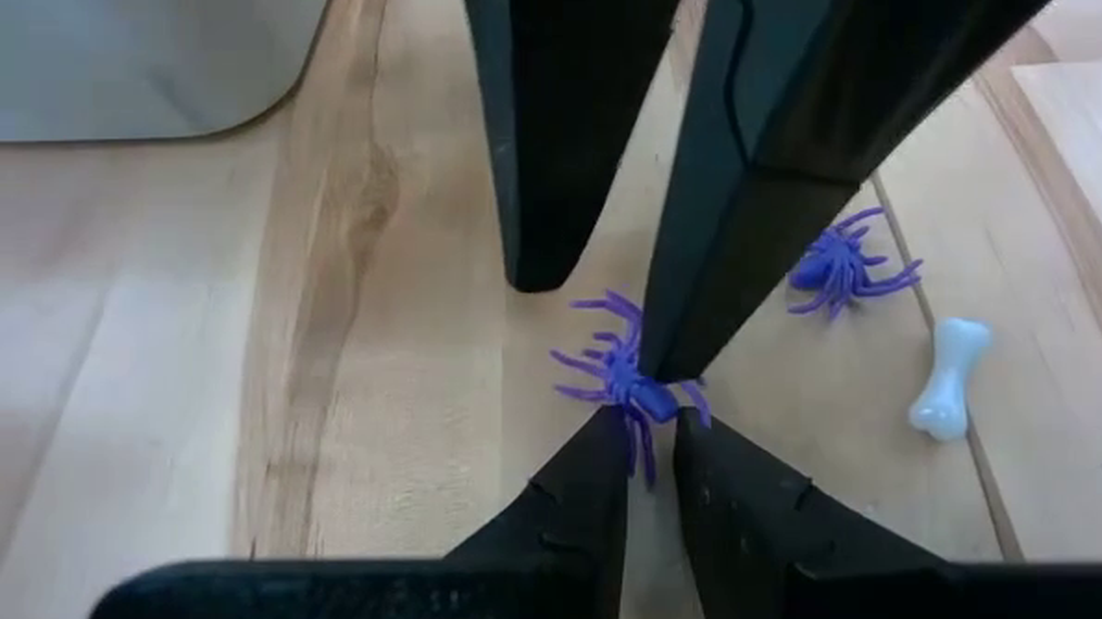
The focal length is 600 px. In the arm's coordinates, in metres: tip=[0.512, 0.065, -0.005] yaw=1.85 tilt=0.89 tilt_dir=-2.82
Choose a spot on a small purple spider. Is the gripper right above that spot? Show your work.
Small purple spider: at (623, 377)
Where the gripper would land: (653, 434)
Gap right in the picture ≈ -0.005 m
Gap up in the picture ≈ 0.012 m
Picture right, in the arm's axes = (cos(yaw), sin(yaw)) = (cos(1.85), sin(1.85)) = (-0.276, 0.961)
Picture up, in the arm's axes = (-sin(yaw), cos(yaw)) = (-0.961, -0.276)
Move = gap right × picture right + gap up × picture up = -0.005 × (-0.276, 0.961) + 0.012 × (-0.961, -0.276) = (-0.010, -0.008) m
Goal = tip + move = (0.512, 0.065) + (-0.010, -0.008) = (0.502, 0.057) m
Length of the move = √((-0.010)² + (-0.008)²) = 0.013 m
Lined up (within 0.02 m)? 0.013 < 0.02, so yes
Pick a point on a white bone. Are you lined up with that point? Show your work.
White bone: at (945, 377)
Where the gripper would land: (653, 434)
Gap right in the picture ≈ 0.055 m
Gap up in the picture ≈ 0.009 m
Picture right, in the arm's axes = (cos(yaw), sin(yaw)) = (cos(1.85), sin(1.85)) = (-0.276, 0.961)
Picture up, in the arm's axes = (-sin(yaw), cos(yaw)) = (-0.961, -0.276)
Move = gap right × picture right + gap up × picture up = 0.055 × (-0.276, 0.961) + 0.009 × (-0.961, -0.276) = (-0.024, 0.050) m
Goal = tip + move = (0.512, 0.065) + (-0.024, 0.050) = (0.488, 0.115) m
Length of the move = √((-0.024)² + 0.050²) = 0.055 m
Lined up (within 0.02 m)? 0.055 ≥ 0.02, so no
